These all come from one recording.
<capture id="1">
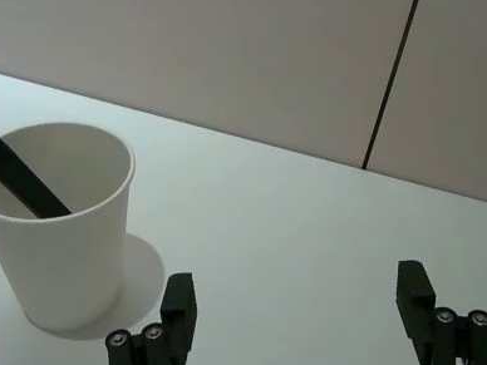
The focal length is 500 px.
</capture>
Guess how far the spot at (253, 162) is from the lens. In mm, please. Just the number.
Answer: 492
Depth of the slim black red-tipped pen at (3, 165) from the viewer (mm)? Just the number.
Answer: 288
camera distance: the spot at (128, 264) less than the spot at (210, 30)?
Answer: Yes.
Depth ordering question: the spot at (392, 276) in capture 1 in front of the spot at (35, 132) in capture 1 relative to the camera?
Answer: No.
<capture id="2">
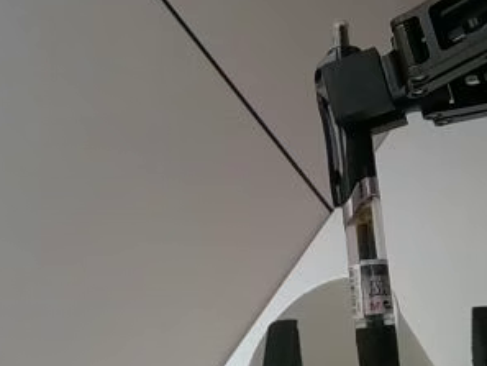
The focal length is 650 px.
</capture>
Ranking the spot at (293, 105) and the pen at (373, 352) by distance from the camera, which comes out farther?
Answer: spot at (293, 105)
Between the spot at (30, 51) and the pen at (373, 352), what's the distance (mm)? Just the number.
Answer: 363
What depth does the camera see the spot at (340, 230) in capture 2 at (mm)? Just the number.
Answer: 580
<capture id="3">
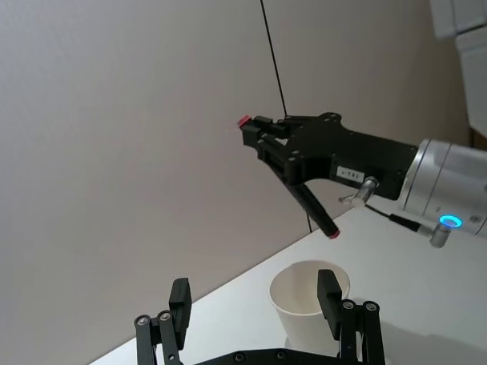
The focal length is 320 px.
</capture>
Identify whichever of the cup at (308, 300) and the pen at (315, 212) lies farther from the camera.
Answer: cup
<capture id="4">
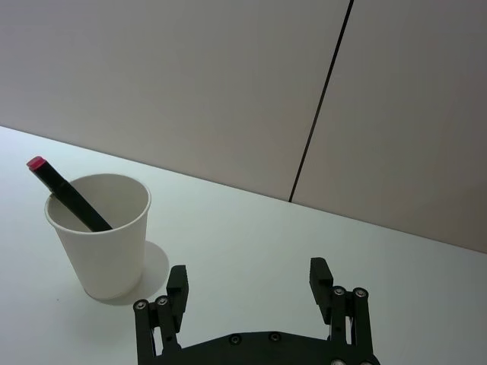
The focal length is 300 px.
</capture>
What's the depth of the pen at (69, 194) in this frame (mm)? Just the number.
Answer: 273
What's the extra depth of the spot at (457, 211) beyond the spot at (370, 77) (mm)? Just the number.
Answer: 69
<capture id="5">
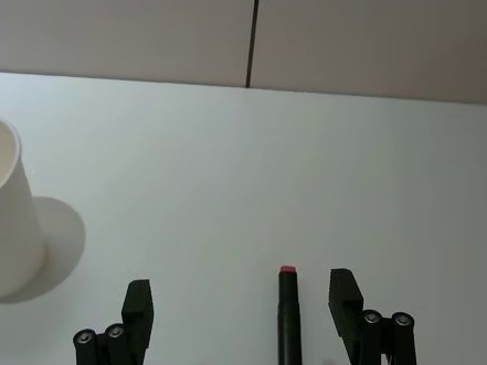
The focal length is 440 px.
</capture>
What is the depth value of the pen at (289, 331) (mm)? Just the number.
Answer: 304
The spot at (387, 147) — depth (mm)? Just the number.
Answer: 444
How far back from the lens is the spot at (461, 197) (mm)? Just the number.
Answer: 413
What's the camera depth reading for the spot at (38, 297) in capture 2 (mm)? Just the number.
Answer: 472
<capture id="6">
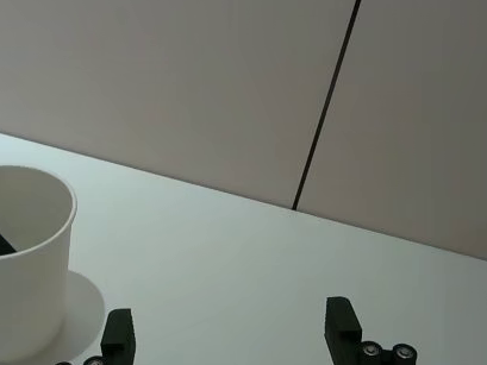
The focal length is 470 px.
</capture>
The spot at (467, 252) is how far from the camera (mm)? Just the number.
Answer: 497
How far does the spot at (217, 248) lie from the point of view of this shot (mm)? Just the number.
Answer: 442
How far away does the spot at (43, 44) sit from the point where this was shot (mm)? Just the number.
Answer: 456
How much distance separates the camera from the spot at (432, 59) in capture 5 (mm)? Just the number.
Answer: 443
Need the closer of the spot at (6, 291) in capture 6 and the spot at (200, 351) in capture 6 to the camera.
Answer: spot at (6, 291) in capture 6
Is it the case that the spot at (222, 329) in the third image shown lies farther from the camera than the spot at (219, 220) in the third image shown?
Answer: No.
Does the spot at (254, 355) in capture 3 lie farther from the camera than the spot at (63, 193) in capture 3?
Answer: No.
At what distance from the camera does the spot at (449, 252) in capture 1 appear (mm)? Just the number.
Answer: 426
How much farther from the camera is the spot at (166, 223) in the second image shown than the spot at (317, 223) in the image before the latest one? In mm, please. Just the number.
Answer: 142
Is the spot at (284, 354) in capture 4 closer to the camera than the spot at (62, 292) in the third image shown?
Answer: Yes.
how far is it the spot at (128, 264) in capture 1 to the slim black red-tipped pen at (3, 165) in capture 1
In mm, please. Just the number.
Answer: 132
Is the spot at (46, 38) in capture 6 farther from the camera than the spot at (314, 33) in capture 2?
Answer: No.
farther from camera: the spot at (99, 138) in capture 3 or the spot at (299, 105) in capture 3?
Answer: spot at (299, 105) in capture 3
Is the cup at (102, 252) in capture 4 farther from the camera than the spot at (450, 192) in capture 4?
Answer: No.
